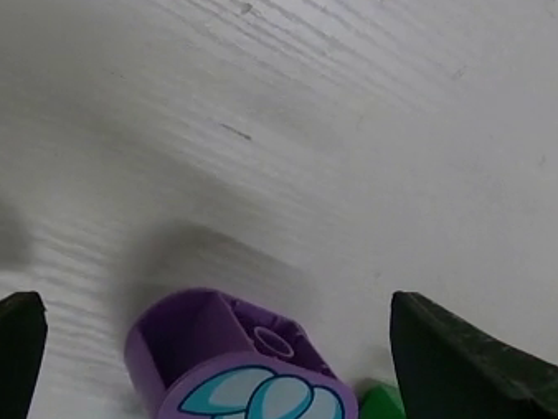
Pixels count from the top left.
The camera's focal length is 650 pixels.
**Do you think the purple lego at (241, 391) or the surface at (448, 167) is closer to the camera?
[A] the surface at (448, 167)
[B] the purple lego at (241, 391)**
B

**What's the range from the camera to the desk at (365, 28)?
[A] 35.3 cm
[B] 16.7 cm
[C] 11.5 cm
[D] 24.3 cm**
B

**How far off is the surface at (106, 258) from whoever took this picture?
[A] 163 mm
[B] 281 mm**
A

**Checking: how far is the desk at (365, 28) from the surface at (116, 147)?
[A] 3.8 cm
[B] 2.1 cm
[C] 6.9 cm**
C

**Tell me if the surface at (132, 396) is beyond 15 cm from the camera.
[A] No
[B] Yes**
B

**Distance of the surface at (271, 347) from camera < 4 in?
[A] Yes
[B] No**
B

